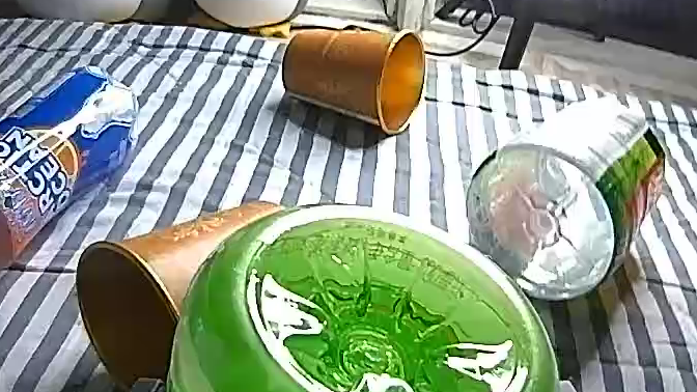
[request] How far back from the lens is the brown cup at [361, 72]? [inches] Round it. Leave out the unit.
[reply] 16
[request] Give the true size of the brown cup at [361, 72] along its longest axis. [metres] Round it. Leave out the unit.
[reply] 0.10
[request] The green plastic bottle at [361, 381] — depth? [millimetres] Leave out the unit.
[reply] 90
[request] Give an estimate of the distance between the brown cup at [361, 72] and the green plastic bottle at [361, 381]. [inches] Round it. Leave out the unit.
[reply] 13
